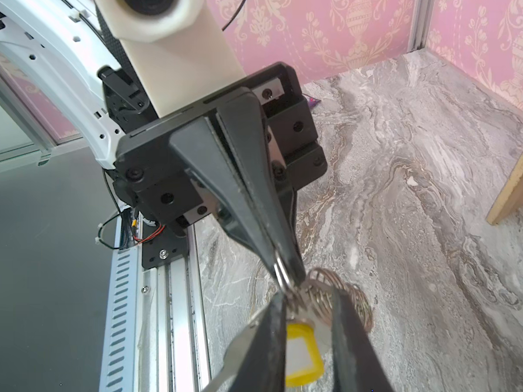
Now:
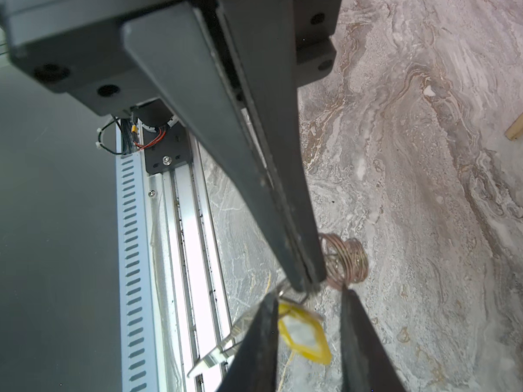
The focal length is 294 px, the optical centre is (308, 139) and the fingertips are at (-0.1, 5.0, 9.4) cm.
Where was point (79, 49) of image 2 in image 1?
[149, 157]
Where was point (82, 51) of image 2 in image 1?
[150, 159]
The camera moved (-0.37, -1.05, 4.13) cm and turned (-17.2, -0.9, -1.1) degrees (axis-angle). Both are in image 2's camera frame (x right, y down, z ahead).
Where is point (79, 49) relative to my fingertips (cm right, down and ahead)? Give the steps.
Match in image 1: (149, 157)
Lens distortion: small
With the camera's turn undone = (149, 157) rotated by (17.2, 0.9, 1.1) degrees = (151, 64)
Parallax in x = 151 - 79 = 72 px
Pixels from centre = 151 - 308 = -157 px
Depth = (focal length * move right - pixels from centre * move ahead) / parallax = (294 * (-0.37) - (-157) * 4.13) / 72 = (-108.78 - (-648.41)) / 72 = 539.63 / 72 = 7.5 cm
Right of the camera: about -5.8 cm
Down from the camera: about -2.1 cm
Offset = (right, down, depth) - fingertips = (-5.8, -2.1, 7.5) - (-0.1, 5.0, 9.4) = (-5.7, -7.1, -1.9) cm
Is that point where the fingertips would close? no
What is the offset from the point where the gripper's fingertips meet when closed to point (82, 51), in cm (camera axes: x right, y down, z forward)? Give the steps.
Match in image 1: (150, 159)
Lens distortion: small
With the camera's turn undone = (150, 159) rotated by (17.2, 0.9, 1.1) degrees = (152, 67)
Parallax in x = 152 - 82 = 70 px
Pixels from centre = 152 - 308 = -156 px
Depth = (focal length * move right - pixels from centre * move ahead) / parallax = (294 * (-0.37) - (-156) * 4.13) / 70 = (-108.78 - (-644.28)) / 70 = 535.5 / 70 = 7.7 cm
Right of the camera: about -5.9 cm
Down from the camera: about -2.1 cm
Offset = (right, down, depth) - fingertips = (-5.9, -2.1, 7.7) - (-0.1, 5.0, 9.4) = (-5.8, -7.1, -1.7) cm
Is that point where the fingertips would close? no
